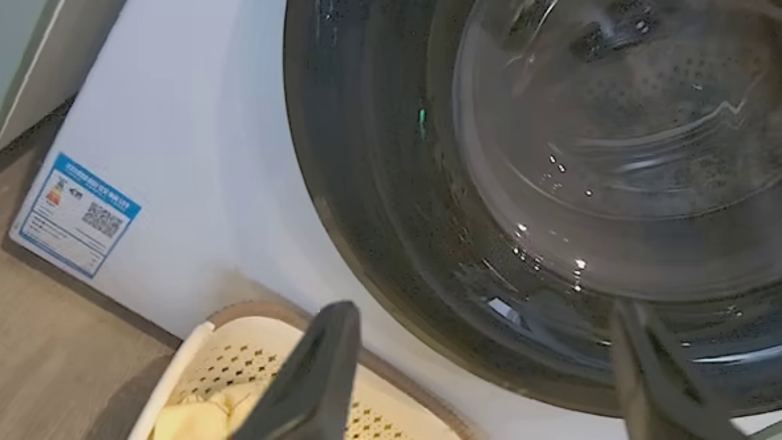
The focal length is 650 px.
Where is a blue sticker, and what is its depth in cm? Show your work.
Location: (80, 216)
Edges: (37, 193), (114, 245)
Size in the image = √((114 - 37)² + (245 - 193)²) = 93 px
Actual size ≈ 6.9 cm
Distance = focal length · actual size / size in the image = 650 · 6.9 / 93 = 48.2 cm
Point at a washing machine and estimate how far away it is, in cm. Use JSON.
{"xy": [776, 47], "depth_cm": 39.6}
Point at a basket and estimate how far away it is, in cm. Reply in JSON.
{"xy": [410, 435], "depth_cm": 59.4}
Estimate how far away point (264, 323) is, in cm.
52.4
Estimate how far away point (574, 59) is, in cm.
41.5
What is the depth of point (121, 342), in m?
0.576
